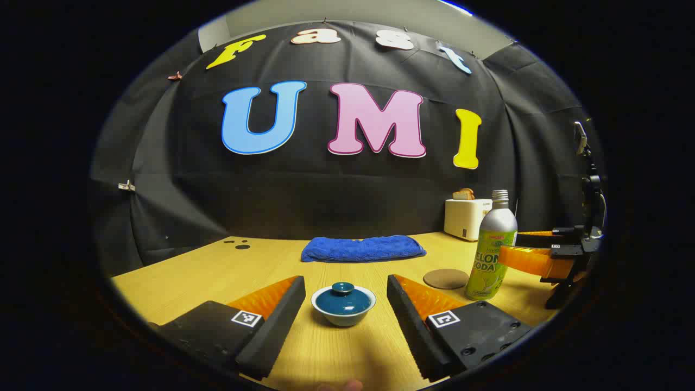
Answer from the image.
Which of these two is further from the camera: the small white teacup at pixel (343,312), the point at (489,180)?
(A) the point at (489,180) (B) the small white teacup at pixel (343,312)
Answer:
(A) the point at (489,180)
Where along the depth axis is the point at (398,98), counting from the camera?
(A) 1988 mm (B) 512 mm (C) 1009 mm (D) 3917 mm
Answer:
(B) 512 mm
For my depth test, please say which of the folded blue towel at pixel (362,248) and the round brown coaster at pixel (446,278) is the farther object.
(A) the round brown coaster (B) the folded blue towel
Answer:
(B) the folded blue towel
Estimate depth: the table at pixel (217,277).
(A) 243 mm (B) 126 mm (C) 65 mm
Answer:
(A) 243 mm
Which of these two is further from the camera: the point at (380,196), the point at (315,288)?
(A) the point at (380,196) (B) the point at (315,288)
Answer:
(A) the point at (380,196)
Depth estimate for the point at (462,115), please.
(A) 4849 mm (B) 2289 mm (C) 1081 mm (D) 510 mm
Answer:
(D) 510 mm
Range to the point at (459,215)?
(A) 518 mm (B) 277 mm
Answer:
(A) 518 mm
Could you estimate how far the point at (328,115) is from the camera?
(A) 277 mm (B) 81 mm (C) 515 mm (D) 150 mm
Answer:
(C) 515 mm
